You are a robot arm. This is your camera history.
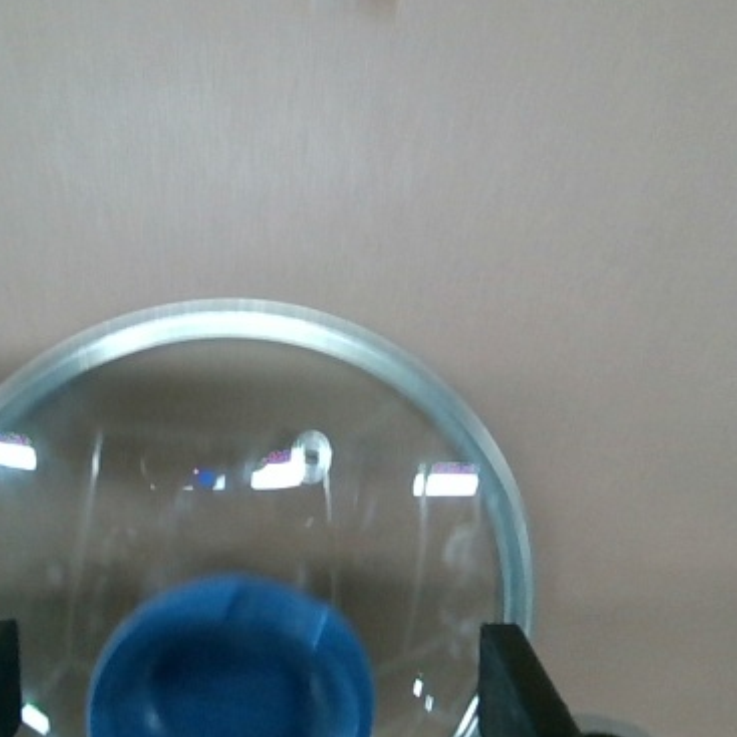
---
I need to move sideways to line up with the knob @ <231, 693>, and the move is 6 mm to the left.
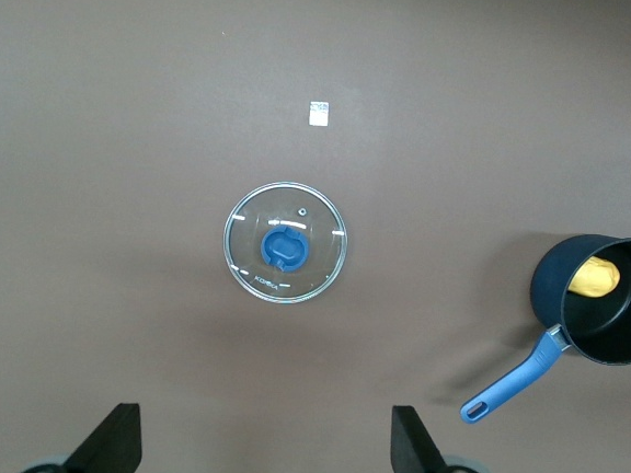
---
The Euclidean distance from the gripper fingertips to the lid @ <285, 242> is 401 mm.
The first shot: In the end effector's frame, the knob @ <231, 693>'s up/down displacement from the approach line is 19 mm down.
